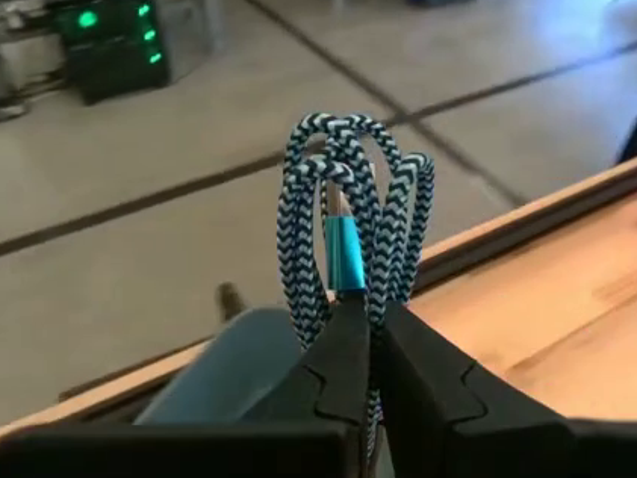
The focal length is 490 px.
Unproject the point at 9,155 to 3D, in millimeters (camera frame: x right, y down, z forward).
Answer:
(-1418, -386, 2267)

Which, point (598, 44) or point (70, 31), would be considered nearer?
point (70, 31)

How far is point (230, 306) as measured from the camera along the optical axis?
0.404 meters

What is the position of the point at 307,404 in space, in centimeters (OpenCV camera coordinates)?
(-0.1, 2.1, 6.2)

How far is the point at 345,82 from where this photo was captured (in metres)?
2.669

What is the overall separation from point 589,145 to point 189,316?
6.083ft

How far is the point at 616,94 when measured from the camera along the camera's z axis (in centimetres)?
249.8

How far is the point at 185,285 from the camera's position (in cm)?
163.2

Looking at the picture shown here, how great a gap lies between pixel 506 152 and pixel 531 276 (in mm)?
1847

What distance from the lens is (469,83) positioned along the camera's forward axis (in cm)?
260.8

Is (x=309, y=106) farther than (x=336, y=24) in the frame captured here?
No

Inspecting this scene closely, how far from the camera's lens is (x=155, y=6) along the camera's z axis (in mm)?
2521

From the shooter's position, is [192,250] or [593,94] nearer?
[192,250]

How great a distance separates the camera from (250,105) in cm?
251.9

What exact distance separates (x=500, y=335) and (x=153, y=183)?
1879 millimetres

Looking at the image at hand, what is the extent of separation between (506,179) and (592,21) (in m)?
1.957

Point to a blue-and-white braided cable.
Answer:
(348, 192)

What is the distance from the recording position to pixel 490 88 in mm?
2574
